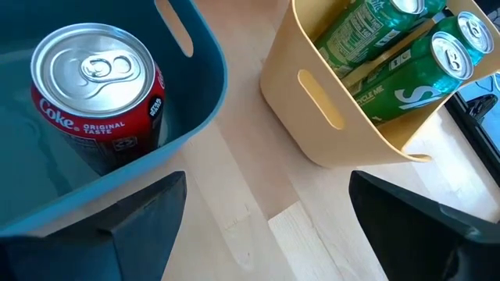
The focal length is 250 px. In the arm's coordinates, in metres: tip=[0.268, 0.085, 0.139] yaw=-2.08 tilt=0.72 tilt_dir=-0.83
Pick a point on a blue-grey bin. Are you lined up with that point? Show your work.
Blue-grey bin: at (205, 94)
Going straight down, the gripper lands at: (217, 206)
Offset right in the image ≈ -0.026 m
Offset up in the image ≈ 0.078 m
Image right, in the arm's axes = (cos(yaw), sin(yaw)) = (cos(-2.08), sin(-2.08)) = (-0.487, -0.873)
Image up, in the arm's axes = (-sin(yaw), cos(yaw)) = (0.873, -0.487)
Move = offset right * image right + offset up * image up = -0.026 * (-0.487, -0.873) + 0.078 * (0.873, -0.487) = (0.081, -0.015) m
Goal = tip + move = (0.268, 0.085) + (0.081, -0.015) = (0.349, 0.070) m
Length of the move = sqrt(0.081^2 + (-0.015)^2) = 0.082 m
Lined up (within 0.02 m)? 0.082 >= 0.02, so no
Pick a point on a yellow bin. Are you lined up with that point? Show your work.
Yellow bin: at (328, 110)
Going straight down, the gripper lands at: (217, 206)
Offset right in the image ≈ 0.086 m
Offset up in the image ≈ 0.084 m
Image right, in the arm's axes = (cos(yaw), sin(yaw)) = (cos(-2.08), sin(-2.08)) = (-0.487, -0.873)
Image up, in the arm's axes = (-sin(yaw), cos(yaw)) = (0.873, -0.487)
Move = offset right * image right + offset up * image up = 0.086 * (-0.487, -0.873) + 0.084 * (0.873, -0.487) = (0.031, -0.116) m
Goal = tip + move = (0.268, 0.085) + (0.031, -0.116) = (0.299, -0.031) m
Length of the move = sqrt(0.031^2 + (-0.116)^2) = 0.120 m
Lined up (within 0.02 m)? 0.120 >= 0.02, so no
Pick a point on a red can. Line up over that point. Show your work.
Red can: at (98, 94)
Going straight down, the gripper lands at: (217, 206)
Offset right in the image ≈ -0.083 m
Offset up in the image ≈ 0.045 m
Image right, in the arm's axes = (cos(yaw), sin(yaw)) = (cos(-2.08), sin(-2.08)) = (-0.487, -0.873)
Image up, in the arm's axes = (-sin(yaw), cos(yaw)) = (0.873, -0.487)
Move = offset right * image right + offset up * image up = -0.083 * (-0.487, -0.873) + 0.045 * (0.873, -0.487) = (0.080, 0.051) m
Goal = tip + move = (0.268, 0.085) + (0.080, 0.051) = (0.348, 0.136) m
Length of the move = sqrt(0.080^2 + 0.051^2) = 0.095 m
Lined up already (within 0.02 m)? 0.095 >= 0.02, so no
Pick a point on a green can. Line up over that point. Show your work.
Green can: at (406, 74)
Going straight down, the gripper lands at: (217, 206)
Offset right in the image ≈ 0.174 m
Offset up in the image ≈ 0.131 m
Image right, in the arm's axes = (cos(yaw), sin(yaw)) = (cos(-2.08), sin(-2.08)) = (-0.487, -0.873)
Image up, in the arm's axes = (-sin(yaw), cos(yaw)) = (0.873, -0.487)
Move = offset right * image right + offset up * image up = 0.174 * (-0.487, -0.873) + 0.131 * (0.873, -0.487) = (0.030, -0.216) m
Goal = tip + move = (0.268, 0.085) + (0.030, -0.216) = (0.298, -0.131) m
Length of the move = sqrt(0.030^2 + (-0.216)^2) = 0.218 m
Lined up already (within 0.02 m)? 0.218 >= 0.02, so no
